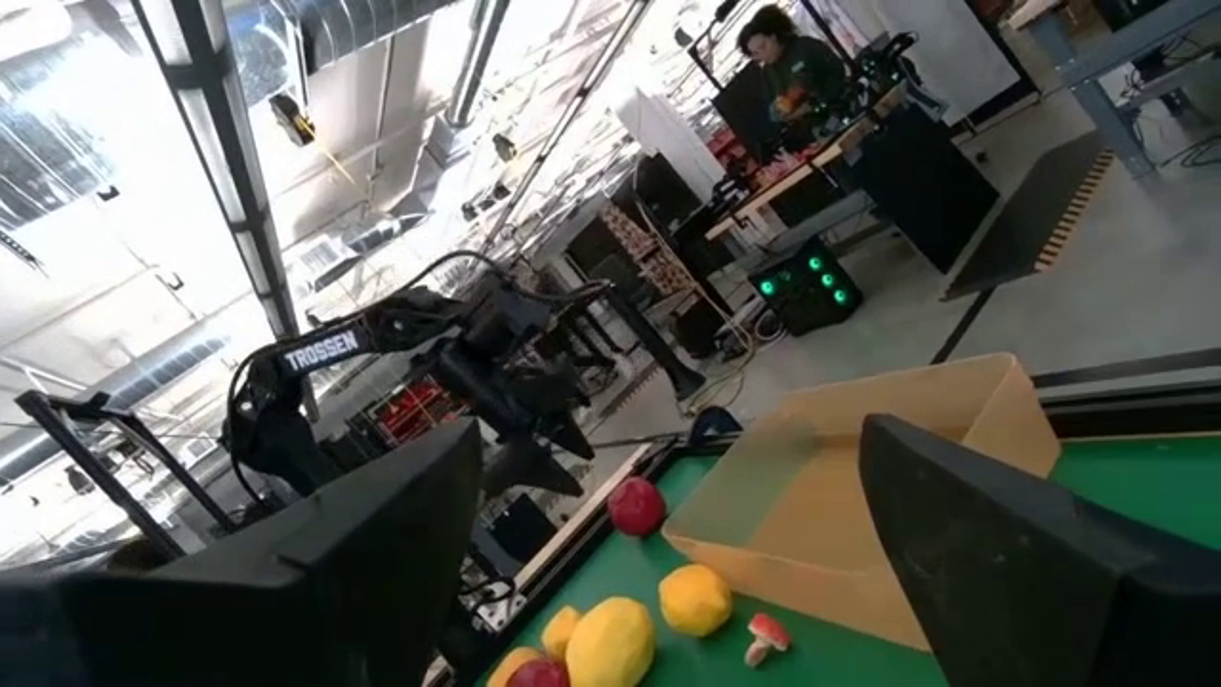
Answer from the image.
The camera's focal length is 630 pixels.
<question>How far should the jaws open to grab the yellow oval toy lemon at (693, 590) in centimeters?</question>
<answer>5.3</answer>
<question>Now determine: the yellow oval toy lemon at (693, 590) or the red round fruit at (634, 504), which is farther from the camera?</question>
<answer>red round fruit</answer>
